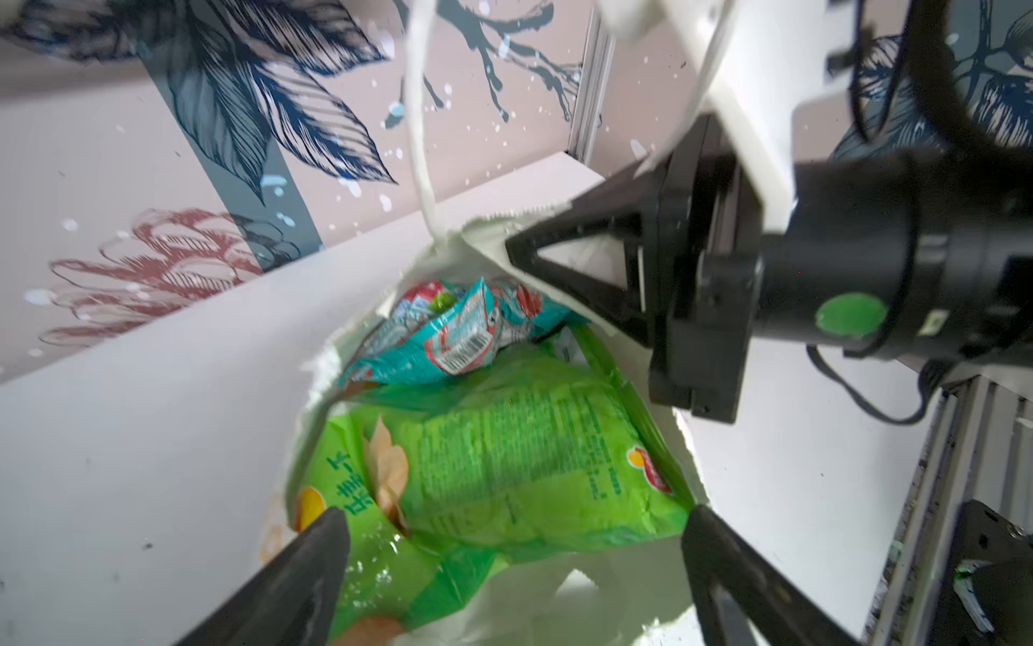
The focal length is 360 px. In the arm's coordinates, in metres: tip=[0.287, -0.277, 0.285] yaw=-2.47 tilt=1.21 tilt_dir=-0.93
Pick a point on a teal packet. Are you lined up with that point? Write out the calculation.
Teal packet: pixel (442, 336)
Going straight down, the gripper lands at: (489, 623)
Gap right in the picture ≈ -0.039 m
Gap up in the picture ≈ 0.114 m
Picture right, in the arm's axes = (cos(yaw), sin(yaw)) = (cos(-2.47), sin(-2.47)) = (-0.783, -0.622)
Picture up, in the arm's axes = (-sin(yaw), cos(yaw)) = (0.622, -0.783)
Move = gap right * picture right + gap up * picture up = -0.039 * (-0.783, -0.622) + 0.114 * (0.622, -0.783) = (0.101, -0.065) m
Target = tip + move = (0.287, -0.277) + (0.101, -0.065) = (0.388, -0.342) m
Length of the move = sqrt(0.101^2 + (-0.065)^2) = 0.120 m
Lined up (within 0.02 m)? 0.120 >= 0.02, so no
